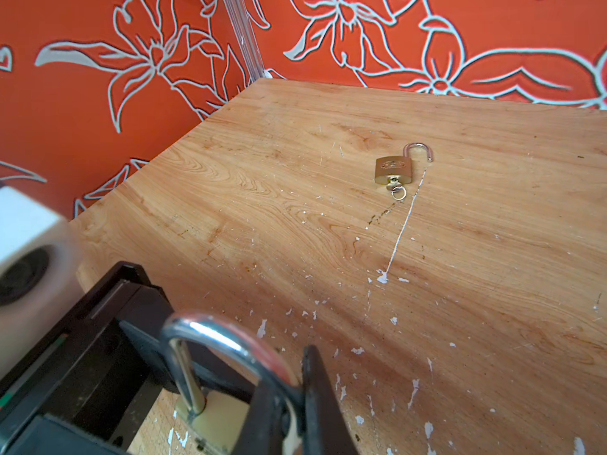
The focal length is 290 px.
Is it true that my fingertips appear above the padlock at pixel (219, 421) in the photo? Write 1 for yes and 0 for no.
1
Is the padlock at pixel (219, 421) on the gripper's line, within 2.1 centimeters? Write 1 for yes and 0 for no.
0
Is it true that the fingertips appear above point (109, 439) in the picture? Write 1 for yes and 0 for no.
1
